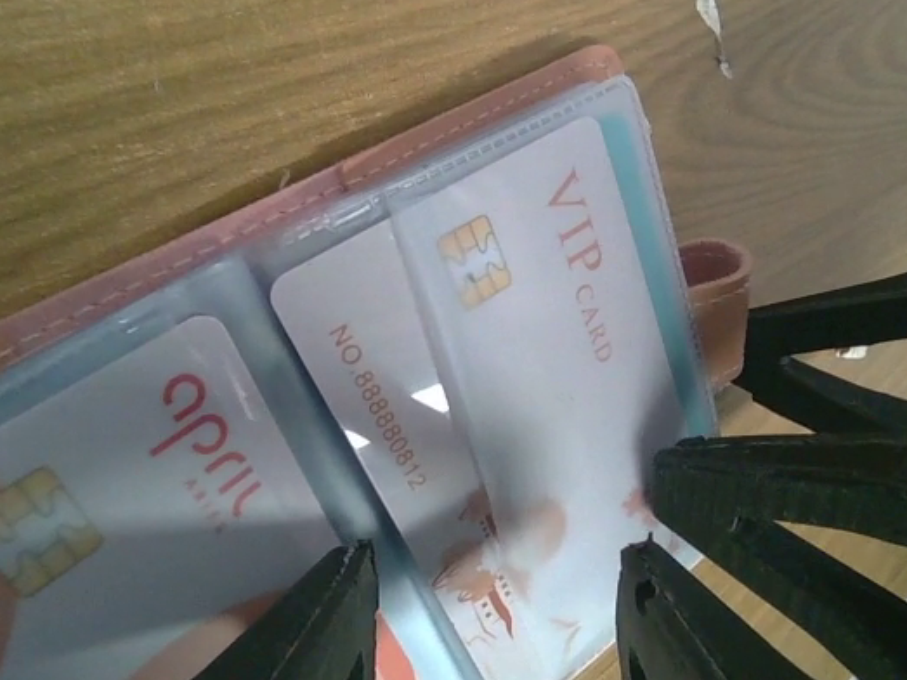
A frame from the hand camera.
Which side of the VIP card at 545,356 is the numbered card at 363,415 not on, right or left?
right
Camera's view: is rightward or leftward the way to push the VIP card at 545,356 so it ends up touching the numbered card at 363,415?
leftward
